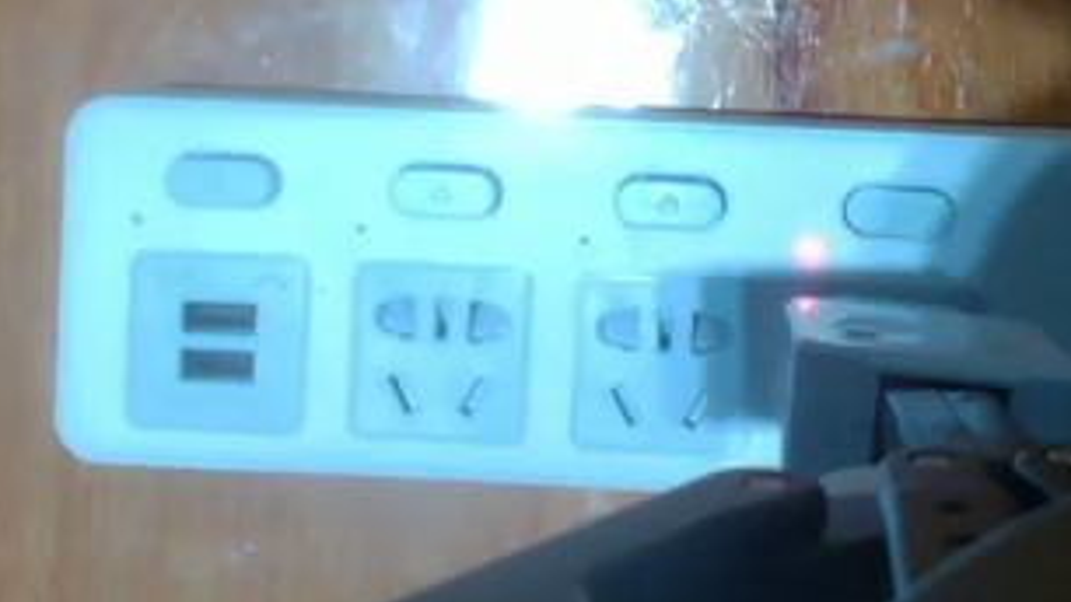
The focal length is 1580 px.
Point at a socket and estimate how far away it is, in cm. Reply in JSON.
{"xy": [446, 327], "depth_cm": 29.5}
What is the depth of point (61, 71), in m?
0.332
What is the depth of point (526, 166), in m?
0.293
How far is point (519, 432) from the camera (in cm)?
29.5
